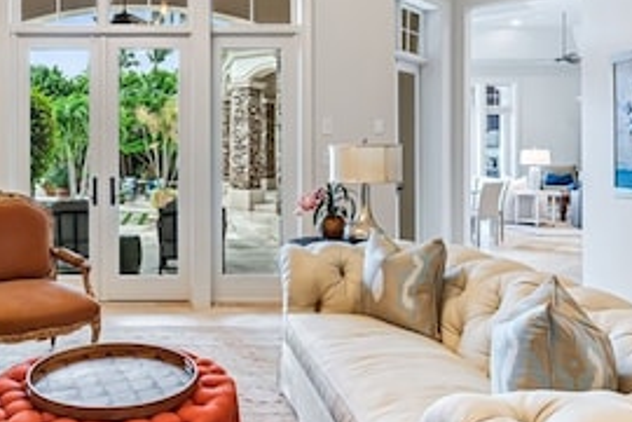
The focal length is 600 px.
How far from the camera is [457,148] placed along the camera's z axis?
271 inches

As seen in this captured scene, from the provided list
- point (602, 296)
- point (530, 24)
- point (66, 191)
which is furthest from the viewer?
point (530, 24)

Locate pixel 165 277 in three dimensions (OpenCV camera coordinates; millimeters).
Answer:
(-1306, 564, 5043)

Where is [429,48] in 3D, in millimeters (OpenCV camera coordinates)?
(1140, -1791, 6874)

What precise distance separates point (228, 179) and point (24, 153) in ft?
5.73

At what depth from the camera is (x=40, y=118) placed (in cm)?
462

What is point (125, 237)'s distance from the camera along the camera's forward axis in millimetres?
4919

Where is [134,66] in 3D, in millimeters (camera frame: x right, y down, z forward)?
(-1525, -1211, 4763)

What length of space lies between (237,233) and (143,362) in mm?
2757

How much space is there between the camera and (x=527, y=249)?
946cm

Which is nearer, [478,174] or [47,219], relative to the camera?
[47,219]

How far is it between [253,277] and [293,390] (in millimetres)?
2258

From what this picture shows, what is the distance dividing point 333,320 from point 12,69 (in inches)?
133

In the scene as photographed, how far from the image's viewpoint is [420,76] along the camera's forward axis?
6926 millimetres

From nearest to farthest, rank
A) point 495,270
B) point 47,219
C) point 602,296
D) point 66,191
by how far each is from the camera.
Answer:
point 602,296 < point 495,270 < point 47,219 < point 66,191

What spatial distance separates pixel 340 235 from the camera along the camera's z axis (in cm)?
402

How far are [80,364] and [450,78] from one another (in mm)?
5421

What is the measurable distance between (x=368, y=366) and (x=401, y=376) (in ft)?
0.44

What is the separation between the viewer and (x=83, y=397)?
82.3 inches

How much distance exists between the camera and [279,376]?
338 centimetres

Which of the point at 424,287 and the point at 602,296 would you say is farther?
the point at 424,287

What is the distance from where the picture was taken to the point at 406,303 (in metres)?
2.94

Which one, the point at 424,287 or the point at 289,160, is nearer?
the point at 424,287
